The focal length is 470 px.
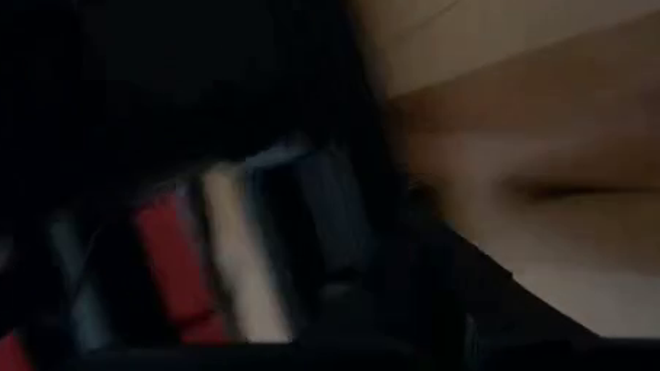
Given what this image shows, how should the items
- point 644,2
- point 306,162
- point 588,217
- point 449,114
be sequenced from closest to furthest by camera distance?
point 644,2 → point 588,217 → point 449,114 → point 306,162

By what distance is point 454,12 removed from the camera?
0.096 metres

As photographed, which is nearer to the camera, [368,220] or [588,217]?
[588,217]

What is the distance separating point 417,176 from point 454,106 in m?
0.025

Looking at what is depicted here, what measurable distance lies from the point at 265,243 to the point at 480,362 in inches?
4.77

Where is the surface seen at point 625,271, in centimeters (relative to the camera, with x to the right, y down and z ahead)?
(5.4, 1.6, 8.3)

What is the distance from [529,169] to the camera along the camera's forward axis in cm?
9.3

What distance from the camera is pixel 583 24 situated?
0.074 meters

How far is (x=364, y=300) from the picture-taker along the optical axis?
68mm

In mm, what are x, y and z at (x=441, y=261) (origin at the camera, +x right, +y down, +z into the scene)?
(19, 13, 82)

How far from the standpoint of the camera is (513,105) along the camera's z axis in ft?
0.299

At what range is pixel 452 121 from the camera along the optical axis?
10.7 cm

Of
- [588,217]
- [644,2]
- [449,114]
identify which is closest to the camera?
[644,2]

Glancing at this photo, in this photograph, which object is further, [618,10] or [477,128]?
[477,128]

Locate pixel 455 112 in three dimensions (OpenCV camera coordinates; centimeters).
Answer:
(2.9, -1.7, 10.5)

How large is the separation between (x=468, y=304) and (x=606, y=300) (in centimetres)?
4.2

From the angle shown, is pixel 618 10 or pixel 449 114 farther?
pixel 449 114

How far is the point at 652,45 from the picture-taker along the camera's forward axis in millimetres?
66

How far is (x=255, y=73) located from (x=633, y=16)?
67mm

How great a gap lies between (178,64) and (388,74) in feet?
0.182

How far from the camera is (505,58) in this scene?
0.089 metres

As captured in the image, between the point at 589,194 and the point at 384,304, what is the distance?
0.152ft

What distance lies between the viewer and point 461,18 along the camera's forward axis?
0.310ft
